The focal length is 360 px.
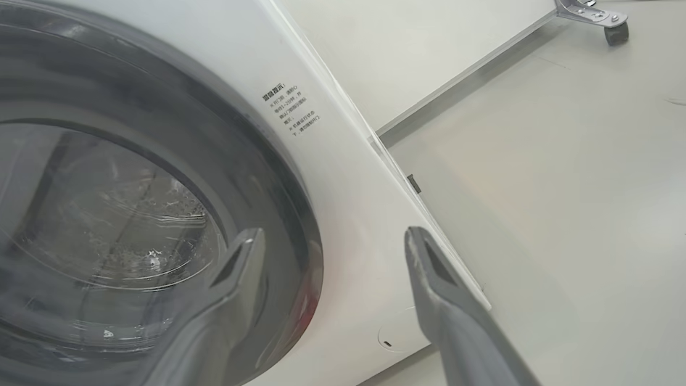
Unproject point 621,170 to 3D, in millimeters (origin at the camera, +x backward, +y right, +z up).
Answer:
(-585, 463, 39)

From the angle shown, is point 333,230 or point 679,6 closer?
point 333,230

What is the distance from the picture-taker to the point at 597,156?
2.084 feet

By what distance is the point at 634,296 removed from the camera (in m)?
0.441

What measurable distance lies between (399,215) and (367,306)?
5.73 inches

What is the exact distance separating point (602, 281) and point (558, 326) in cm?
9.0

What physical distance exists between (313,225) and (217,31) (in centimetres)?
17.8

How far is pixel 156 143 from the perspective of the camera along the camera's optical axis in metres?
0.296

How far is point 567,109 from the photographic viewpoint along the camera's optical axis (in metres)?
0.768

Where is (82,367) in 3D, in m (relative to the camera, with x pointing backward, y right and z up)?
(-0.420, -0.327, -0.217)

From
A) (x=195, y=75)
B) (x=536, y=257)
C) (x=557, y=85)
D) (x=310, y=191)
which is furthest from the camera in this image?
(x=557, y=85)

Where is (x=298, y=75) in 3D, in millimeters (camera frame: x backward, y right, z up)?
(-317, -38, 100)

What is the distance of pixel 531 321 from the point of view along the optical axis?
1.647 feet

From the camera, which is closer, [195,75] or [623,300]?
[195,75]

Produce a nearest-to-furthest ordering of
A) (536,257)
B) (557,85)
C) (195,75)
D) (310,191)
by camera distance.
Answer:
(195,75), (310,191), (536,257), (557,85)

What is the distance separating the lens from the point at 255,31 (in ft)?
0.974

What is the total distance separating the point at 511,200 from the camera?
689mm

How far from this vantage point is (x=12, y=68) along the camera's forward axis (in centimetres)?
25.8

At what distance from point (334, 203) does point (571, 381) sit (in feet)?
1.224

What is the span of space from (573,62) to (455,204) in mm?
457

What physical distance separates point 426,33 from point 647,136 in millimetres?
530

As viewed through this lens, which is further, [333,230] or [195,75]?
[333,230]

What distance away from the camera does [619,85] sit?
71.7 centimetres
